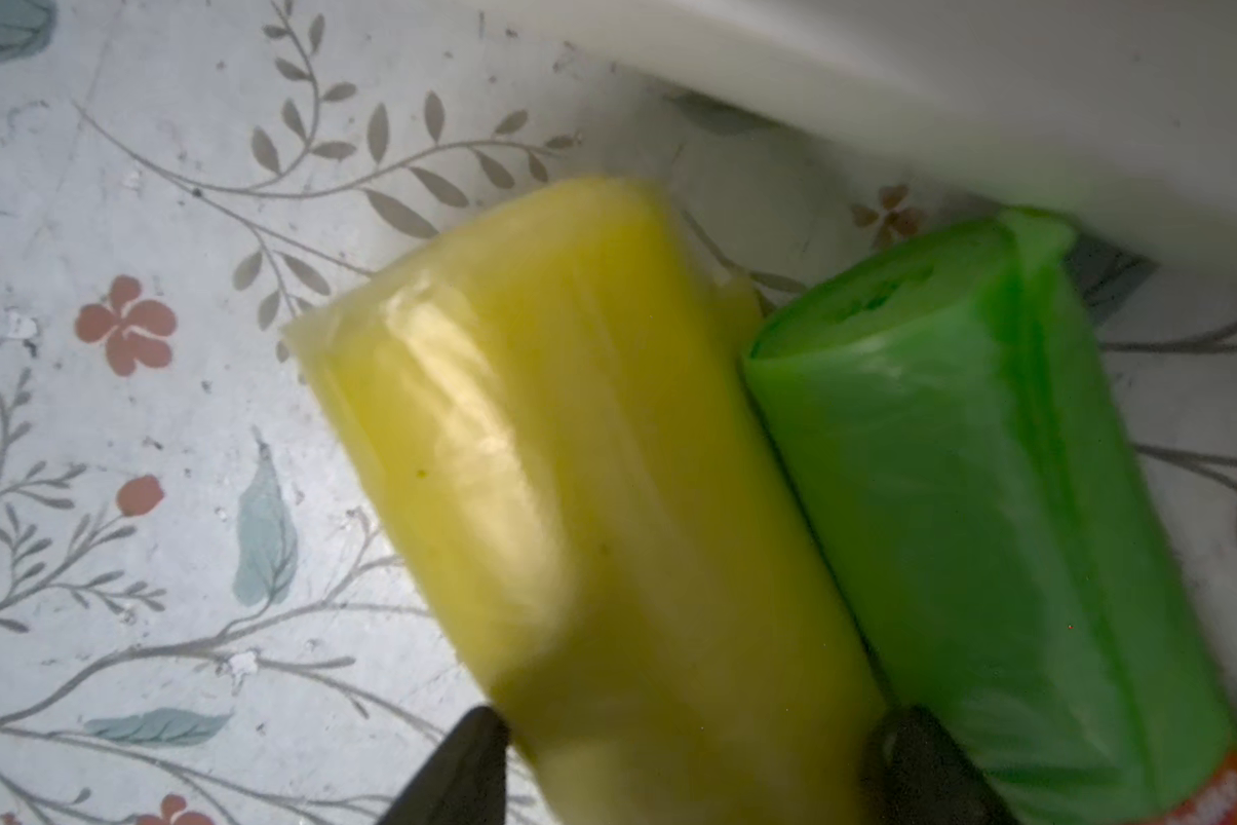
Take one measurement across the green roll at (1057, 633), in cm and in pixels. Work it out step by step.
Physical size ≈ 3.8 cm
Edge pixels: (892, 692), (1185, 588)
Apparent size = √((1185 − 892)² + (692 − 588)²) = 311 px
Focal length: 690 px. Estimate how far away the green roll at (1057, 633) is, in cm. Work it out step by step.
Distance = focal length × physical size ÷ apparent size = 690 × 3.8 ÷ 311 = 8.4 cm
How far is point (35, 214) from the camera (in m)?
0.12
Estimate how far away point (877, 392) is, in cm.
7.8
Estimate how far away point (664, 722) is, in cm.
7.7
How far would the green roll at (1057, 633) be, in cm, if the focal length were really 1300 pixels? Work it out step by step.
Distance = focal length × physical size ÷ apparent size = 1300 × 3.8 ÷ 311 = 15.9 cm
